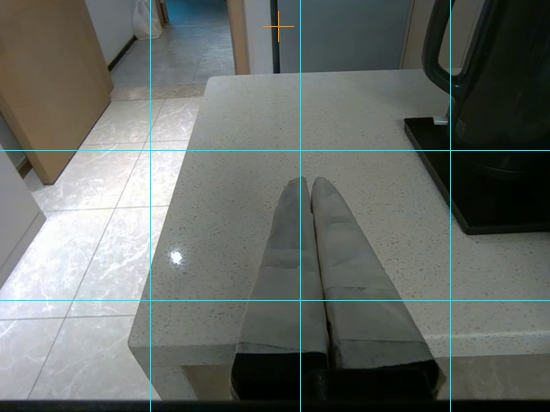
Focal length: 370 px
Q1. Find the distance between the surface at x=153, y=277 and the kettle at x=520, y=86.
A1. About 0.46 m.

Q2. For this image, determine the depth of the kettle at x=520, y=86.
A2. Roughly 0.42 m from the viewpoint.

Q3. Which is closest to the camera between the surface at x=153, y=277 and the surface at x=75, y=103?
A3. The nearer one is the surface at x=153, y=277.

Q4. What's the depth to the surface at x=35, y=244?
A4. Approximately 1.75 m.

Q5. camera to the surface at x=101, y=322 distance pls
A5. 1.42 m, roughly.

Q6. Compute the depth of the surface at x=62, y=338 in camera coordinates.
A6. The surface at x=62, y=338 sits about 1.37 m away.

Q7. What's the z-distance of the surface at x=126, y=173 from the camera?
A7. 2.19 m from the camera.

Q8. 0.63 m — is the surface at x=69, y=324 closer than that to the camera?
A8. No.

